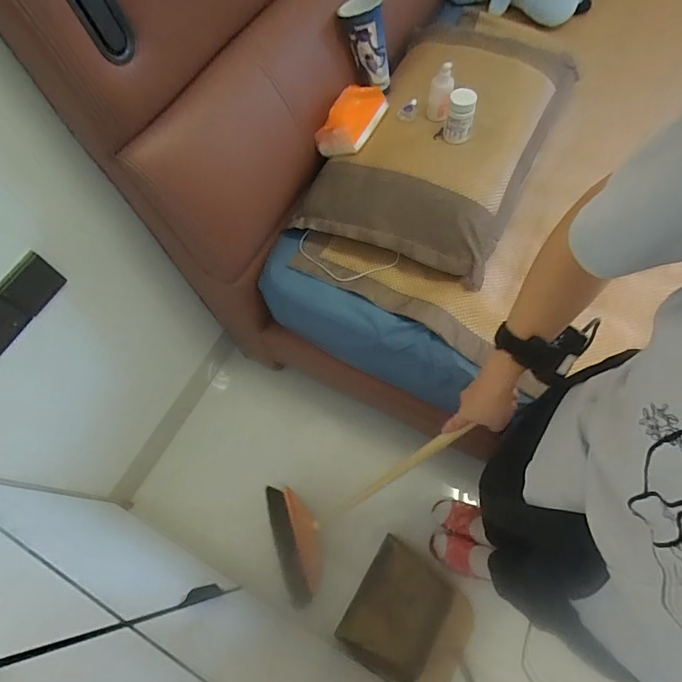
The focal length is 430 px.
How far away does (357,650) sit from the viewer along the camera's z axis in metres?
1.054

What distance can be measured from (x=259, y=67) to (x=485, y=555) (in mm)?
1200

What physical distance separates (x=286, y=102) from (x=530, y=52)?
0.630 meters

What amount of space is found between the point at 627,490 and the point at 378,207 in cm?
69.9

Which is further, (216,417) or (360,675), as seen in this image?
(216,417)

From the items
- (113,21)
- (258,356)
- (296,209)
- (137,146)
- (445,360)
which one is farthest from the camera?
(258,356)

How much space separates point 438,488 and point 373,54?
4.925 ft

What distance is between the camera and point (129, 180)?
2.355 feet

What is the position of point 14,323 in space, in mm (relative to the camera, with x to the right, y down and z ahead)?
(-542, -28, 719)

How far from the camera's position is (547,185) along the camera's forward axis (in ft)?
3.098

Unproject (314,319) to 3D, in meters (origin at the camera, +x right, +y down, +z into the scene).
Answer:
(-0.057, -0.048, 0.943)

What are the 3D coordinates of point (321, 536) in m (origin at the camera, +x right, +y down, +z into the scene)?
(-0.046, 0.465, 1.033)

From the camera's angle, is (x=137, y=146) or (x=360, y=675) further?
(x=360, y=675)

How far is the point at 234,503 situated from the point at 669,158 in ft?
4.671

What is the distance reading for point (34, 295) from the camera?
28.63 inches

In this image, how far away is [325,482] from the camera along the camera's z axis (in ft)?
4.760

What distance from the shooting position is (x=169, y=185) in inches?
29.88

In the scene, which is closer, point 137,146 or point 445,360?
point 137,146

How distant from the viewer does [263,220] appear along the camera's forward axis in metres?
0.928

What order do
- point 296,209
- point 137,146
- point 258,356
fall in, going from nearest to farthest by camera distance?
point 137,146
point 296,209
point 258,356

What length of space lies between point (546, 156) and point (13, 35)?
950 millimetres

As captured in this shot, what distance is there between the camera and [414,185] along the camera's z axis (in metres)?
0.830

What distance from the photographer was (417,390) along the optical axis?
0.951 m
